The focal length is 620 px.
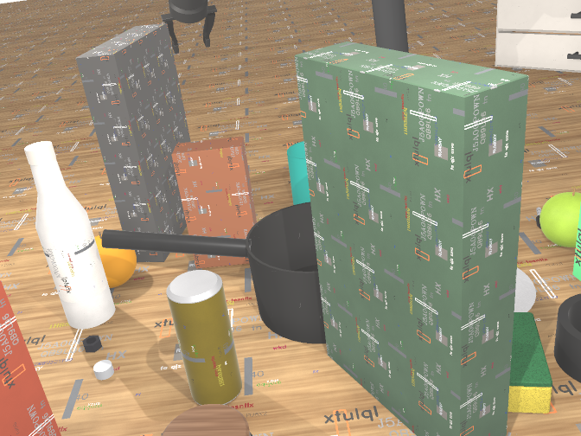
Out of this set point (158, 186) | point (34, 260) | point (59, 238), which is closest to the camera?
point (59, 238)

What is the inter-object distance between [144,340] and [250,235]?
0.176m

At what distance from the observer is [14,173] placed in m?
1.292

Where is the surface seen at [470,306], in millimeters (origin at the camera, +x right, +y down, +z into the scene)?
(129, 63, 443)

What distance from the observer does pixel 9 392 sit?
51.6 centimetres

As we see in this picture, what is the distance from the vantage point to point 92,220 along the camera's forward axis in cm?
104.1

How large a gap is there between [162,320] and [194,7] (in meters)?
0.556

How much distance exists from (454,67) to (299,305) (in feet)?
1.071

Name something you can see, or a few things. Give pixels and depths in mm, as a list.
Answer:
- can (205,336): 572 mm
- box (215,193): 806 mm
- nut (92,343): 715 mm

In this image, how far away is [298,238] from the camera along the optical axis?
80.4 centimetres

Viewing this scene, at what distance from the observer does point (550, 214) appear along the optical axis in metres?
0.781

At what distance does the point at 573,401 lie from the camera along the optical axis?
57.2cm

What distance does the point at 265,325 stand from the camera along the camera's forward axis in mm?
726

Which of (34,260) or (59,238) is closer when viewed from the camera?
(59,238)

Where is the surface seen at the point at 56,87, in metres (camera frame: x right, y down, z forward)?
(-0.746, -0.415, 1.955)

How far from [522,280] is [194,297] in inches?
15.63

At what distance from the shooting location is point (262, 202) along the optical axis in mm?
1025

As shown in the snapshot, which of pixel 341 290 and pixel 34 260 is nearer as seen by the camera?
pixel 341 290
